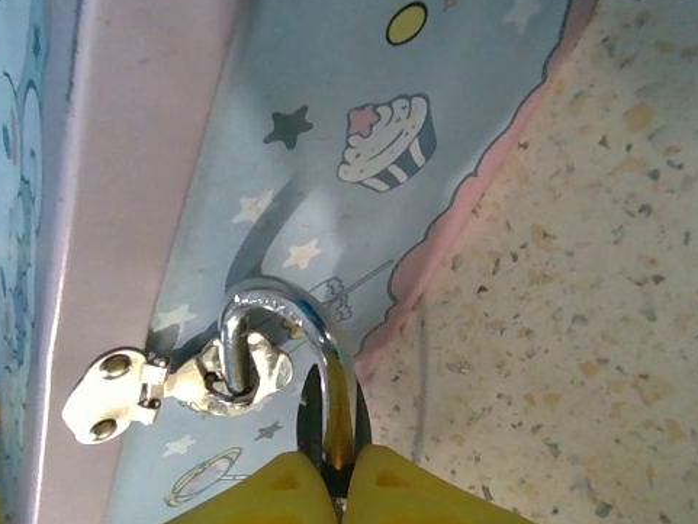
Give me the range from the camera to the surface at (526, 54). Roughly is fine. ~3 inches
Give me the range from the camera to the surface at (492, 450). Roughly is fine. ~4 inches
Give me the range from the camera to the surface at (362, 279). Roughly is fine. ~4 inches
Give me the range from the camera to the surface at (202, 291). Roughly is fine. ~4 inches
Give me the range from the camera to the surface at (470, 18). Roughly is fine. ~3 inches
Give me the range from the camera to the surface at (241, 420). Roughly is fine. ~5 inches
